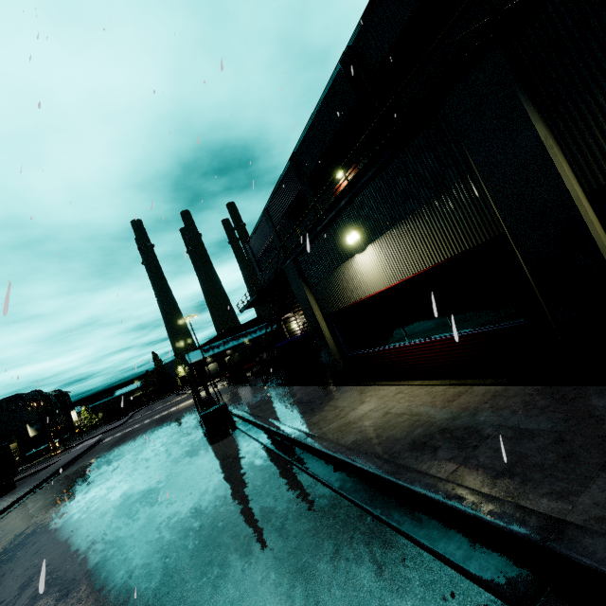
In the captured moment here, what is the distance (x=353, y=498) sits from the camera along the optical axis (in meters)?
4.35

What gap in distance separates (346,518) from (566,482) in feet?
8.50

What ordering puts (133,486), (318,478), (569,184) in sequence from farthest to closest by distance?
(133,486), (318,478), (569,184)

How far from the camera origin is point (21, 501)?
55.2 feet

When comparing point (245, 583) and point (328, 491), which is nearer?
point (245, 583)

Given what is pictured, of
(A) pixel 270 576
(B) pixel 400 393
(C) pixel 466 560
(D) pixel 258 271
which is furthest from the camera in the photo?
(D) pixel 258 271

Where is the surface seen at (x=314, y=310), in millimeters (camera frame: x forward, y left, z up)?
(11156, -436, -261)

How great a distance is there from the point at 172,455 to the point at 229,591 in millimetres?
10010

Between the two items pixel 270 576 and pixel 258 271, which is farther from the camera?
pixel 258 271

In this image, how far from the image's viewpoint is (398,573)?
299cm

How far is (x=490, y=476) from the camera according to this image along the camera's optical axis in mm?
3354

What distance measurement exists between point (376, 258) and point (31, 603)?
972 centimetres

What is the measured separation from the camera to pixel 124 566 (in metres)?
5.34

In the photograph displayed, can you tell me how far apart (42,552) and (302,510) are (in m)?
8.00

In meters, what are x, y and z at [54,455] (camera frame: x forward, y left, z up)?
(46.78, 38.38, -23.61)

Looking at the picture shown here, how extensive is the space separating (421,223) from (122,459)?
62.5ft

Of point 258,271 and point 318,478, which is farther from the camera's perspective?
point 258,271

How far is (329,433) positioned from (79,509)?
32.3 ft

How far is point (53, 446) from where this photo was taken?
48.2m

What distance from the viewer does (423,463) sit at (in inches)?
162

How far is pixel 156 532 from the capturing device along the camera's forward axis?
6113 mm

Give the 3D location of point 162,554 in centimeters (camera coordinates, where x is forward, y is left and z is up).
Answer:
(521, 242, -432)

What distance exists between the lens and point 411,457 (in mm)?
4371
